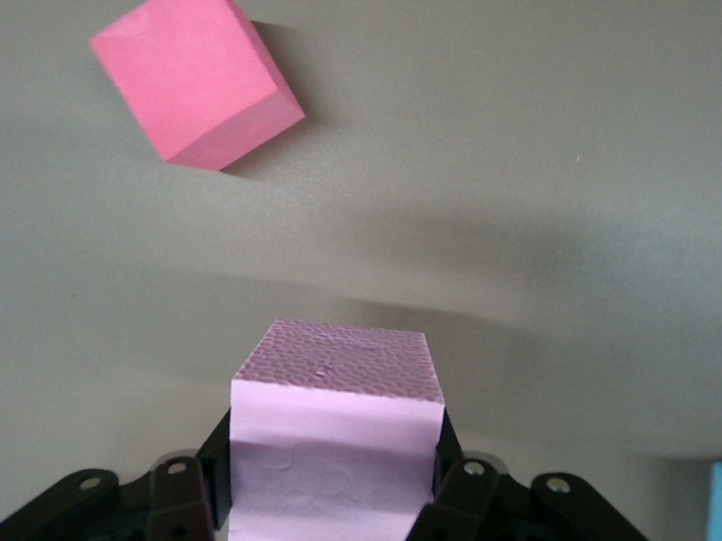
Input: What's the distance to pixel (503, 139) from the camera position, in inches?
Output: 9.2 inches
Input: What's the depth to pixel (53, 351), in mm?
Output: 270 millimeters
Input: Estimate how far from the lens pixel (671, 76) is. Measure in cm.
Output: 22.5 centimeters
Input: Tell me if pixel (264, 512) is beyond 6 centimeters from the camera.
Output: Yes
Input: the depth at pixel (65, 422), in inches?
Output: 10.9 inches
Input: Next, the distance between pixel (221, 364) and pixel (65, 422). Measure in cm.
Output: 11.3 centimeters
